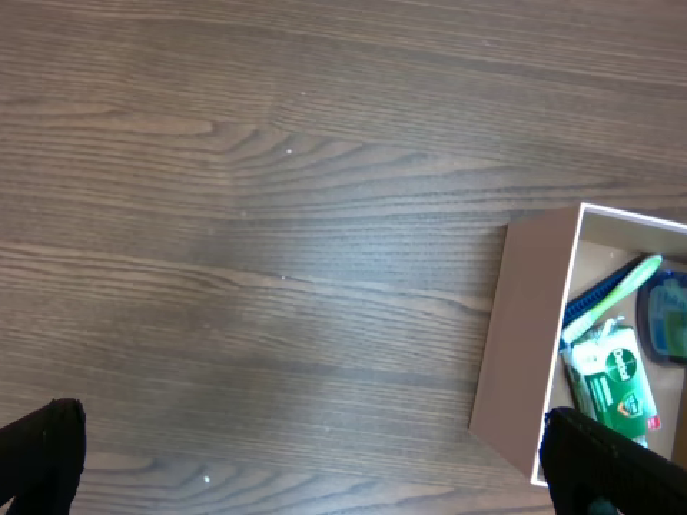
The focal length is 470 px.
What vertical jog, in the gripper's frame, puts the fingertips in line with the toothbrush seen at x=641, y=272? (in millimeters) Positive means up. -111
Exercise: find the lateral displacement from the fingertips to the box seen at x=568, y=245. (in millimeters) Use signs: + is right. +168
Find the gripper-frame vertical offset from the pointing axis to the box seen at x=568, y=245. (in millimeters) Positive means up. -56
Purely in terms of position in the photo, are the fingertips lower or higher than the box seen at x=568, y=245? lower
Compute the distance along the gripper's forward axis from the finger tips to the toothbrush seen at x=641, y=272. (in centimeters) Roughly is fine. 28
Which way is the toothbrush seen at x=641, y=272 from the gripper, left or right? right
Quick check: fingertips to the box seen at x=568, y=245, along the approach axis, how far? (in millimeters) 212
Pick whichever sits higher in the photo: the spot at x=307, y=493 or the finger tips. the finger tips
